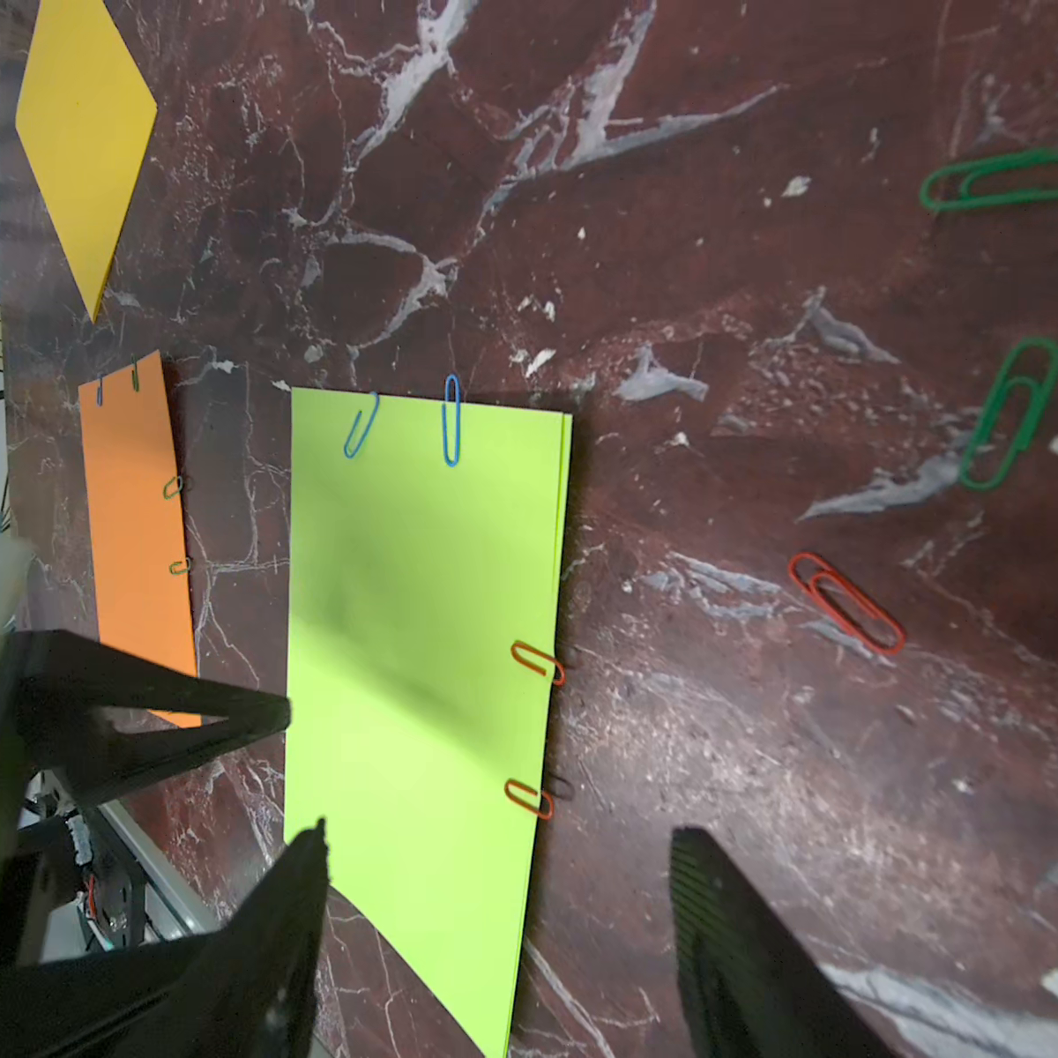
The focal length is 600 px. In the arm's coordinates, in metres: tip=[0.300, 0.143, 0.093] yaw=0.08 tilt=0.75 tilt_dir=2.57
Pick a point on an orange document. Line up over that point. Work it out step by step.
Orange document: pixel (137, 551)
Going straight down, the gripper lands at: (687, 709)
Error right in the image ~ -0.362 m
Error up in the image ~ 0.021 m
Image right, in the arm's axes = (cos(yaw), sin(yaw)) = (cos(0.08), sin(0.08)) = (0.997, 0.080)
Image up, in the arm's axes = (-sin(yaw), cos(yaw)) = (-0.080, 0.997)
Move = error right * image right + error up * image up = -0.362 * (0.997, 0.080) + 0.021 * (-0.080, 0.997) = (-0.363, -0.008) m
Goal = tip + move = (0.300, 0.143) + (-0.363, -0.008) = (-0.063, 0.135) m
Distance to move = sqrt((-0.363)**2 + (-0.008)**2) = 0.363 m
Lined up before moving (within 0.02 m)? 0.363 >= 0.02, so no
